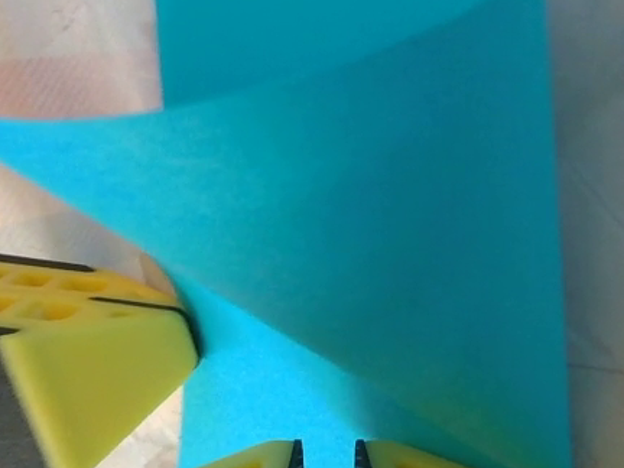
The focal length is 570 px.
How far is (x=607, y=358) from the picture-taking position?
61 mm

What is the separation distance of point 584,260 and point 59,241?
17.7cm

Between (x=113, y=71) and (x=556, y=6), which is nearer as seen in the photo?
(x=556, y=6)

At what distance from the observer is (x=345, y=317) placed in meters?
0.086

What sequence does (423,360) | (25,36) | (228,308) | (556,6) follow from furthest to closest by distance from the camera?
(25,36)
(228,308)
(423,360)
(556,6)

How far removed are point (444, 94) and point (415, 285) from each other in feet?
0.081

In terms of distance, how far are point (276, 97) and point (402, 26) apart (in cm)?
2.2

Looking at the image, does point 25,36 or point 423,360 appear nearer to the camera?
point 423,360

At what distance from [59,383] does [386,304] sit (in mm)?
69

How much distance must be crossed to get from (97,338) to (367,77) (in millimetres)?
79

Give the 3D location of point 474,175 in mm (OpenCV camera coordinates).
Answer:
(18, -7, 63)

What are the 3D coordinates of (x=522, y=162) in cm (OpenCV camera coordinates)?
(2.2, -0.8, 6.0)

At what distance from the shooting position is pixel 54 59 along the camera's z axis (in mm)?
151

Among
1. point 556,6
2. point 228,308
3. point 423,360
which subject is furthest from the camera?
point 228,308

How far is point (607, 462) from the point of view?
6.5 cm

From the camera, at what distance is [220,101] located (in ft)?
0.304

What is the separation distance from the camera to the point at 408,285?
0.246 ft

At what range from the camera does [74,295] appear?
5.08 inches

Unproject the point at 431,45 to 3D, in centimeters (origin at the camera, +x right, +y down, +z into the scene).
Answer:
(1.3, -2.1, 6.3)

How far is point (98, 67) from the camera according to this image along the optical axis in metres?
0.133

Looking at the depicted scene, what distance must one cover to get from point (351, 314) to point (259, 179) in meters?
0.025

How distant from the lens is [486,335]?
69 mm

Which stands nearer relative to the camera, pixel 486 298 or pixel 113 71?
pixel 486 298
